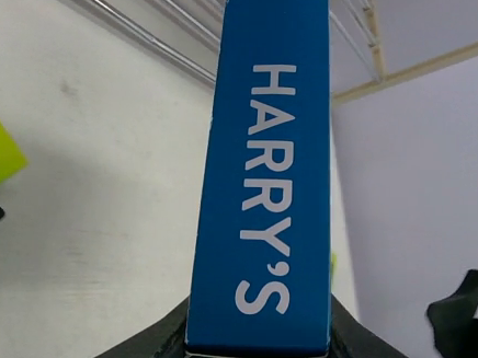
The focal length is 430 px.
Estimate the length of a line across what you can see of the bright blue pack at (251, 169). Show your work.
Physical size ≈ 3.2 cm
Edge pixels: (205, 169), (329, 169)
Apparent size = 329 - 205 = 124 px
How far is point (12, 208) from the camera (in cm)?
31.3
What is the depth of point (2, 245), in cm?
30.2
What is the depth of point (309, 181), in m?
0.111
